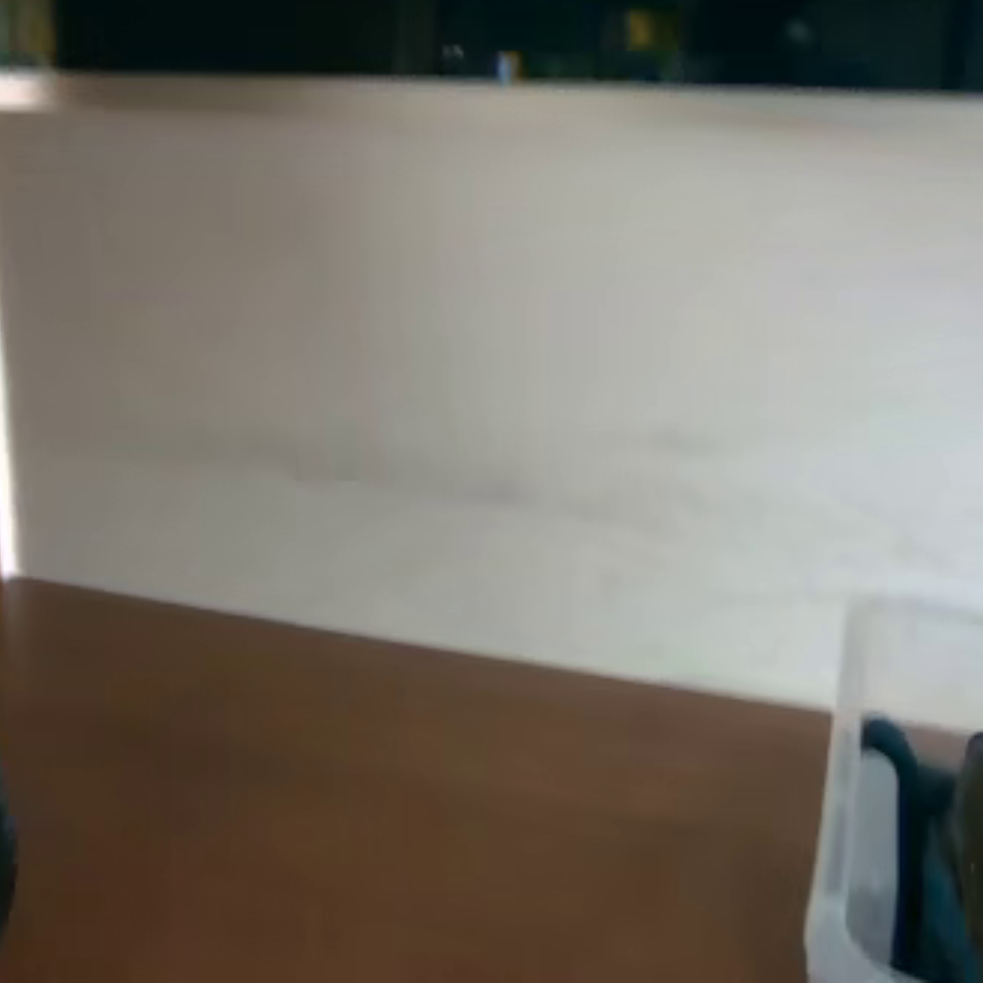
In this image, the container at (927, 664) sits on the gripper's right.
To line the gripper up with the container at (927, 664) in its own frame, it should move 21 centimetres right and 23 centimetres down.
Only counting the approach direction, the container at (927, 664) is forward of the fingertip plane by 31 centimetres.
